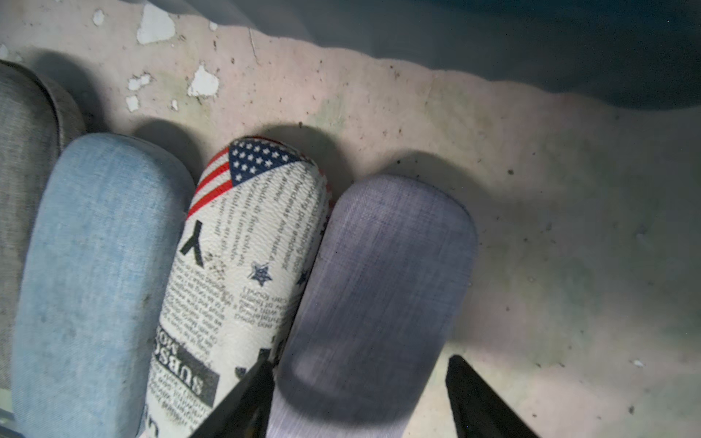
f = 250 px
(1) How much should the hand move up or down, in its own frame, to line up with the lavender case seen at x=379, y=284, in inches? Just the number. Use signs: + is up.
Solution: 1.2
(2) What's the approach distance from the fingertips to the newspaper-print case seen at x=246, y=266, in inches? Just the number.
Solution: 0.5
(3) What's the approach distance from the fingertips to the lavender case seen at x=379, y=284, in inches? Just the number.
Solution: 0.3
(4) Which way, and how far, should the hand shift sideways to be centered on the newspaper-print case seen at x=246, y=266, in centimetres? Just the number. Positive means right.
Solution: -4.0
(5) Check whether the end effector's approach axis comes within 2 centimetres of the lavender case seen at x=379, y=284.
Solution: no
